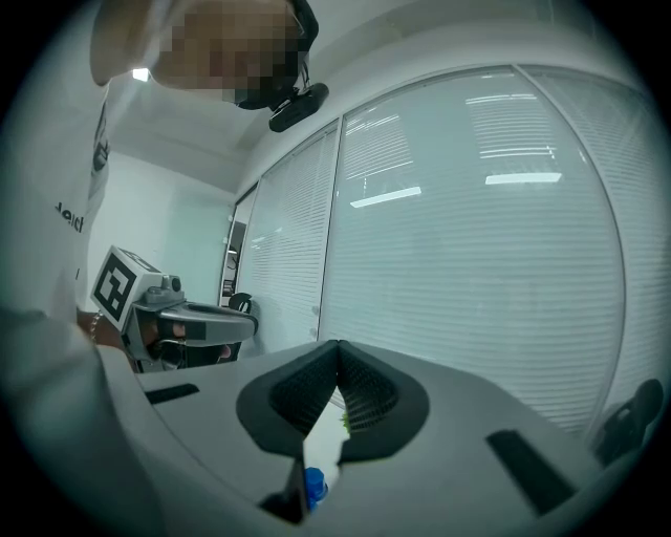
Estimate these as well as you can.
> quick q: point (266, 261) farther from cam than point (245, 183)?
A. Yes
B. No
B
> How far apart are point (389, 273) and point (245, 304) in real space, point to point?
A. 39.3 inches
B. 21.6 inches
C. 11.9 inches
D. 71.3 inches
A
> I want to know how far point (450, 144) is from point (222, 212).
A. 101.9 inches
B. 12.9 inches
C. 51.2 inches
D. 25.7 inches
A
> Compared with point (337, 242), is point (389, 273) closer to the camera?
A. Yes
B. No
A
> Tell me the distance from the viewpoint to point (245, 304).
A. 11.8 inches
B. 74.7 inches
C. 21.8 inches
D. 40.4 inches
D
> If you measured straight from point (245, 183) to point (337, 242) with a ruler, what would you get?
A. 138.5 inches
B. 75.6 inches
B
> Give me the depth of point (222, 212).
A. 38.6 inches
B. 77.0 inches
B
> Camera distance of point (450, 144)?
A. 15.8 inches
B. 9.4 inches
A
